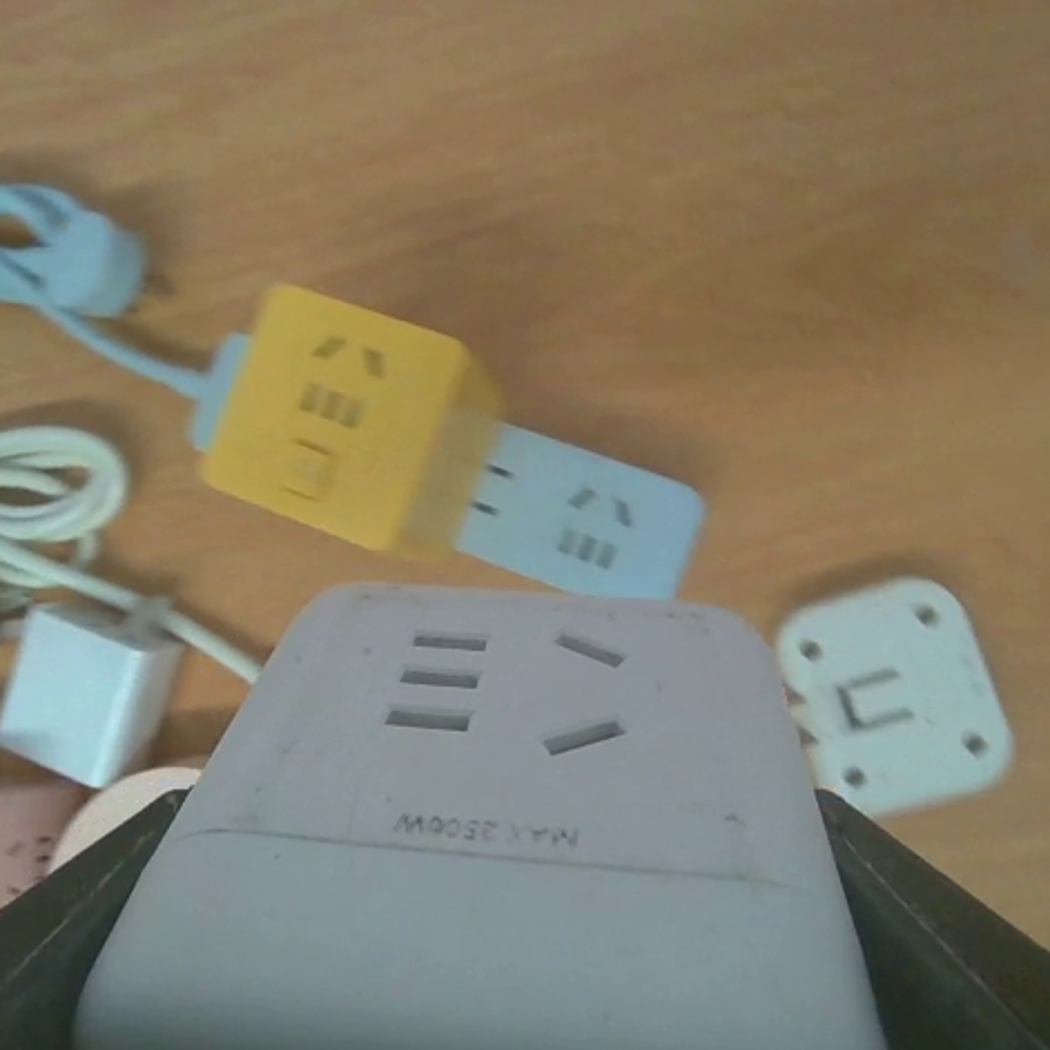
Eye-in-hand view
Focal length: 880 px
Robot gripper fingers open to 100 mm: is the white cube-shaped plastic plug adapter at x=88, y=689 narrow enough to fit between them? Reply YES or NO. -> YES.
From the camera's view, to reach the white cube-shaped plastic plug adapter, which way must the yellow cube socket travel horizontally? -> Left.
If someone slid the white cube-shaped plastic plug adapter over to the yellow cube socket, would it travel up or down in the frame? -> Up.
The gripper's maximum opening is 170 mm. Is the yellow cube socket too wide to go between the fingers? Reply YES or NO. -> NO.
